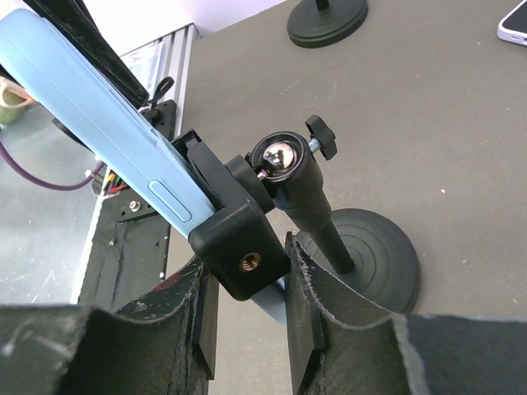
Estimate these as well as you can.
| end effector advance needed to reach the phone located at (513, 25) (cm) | 25.7 |
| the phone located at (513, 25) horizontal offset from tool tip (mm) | 253 right |
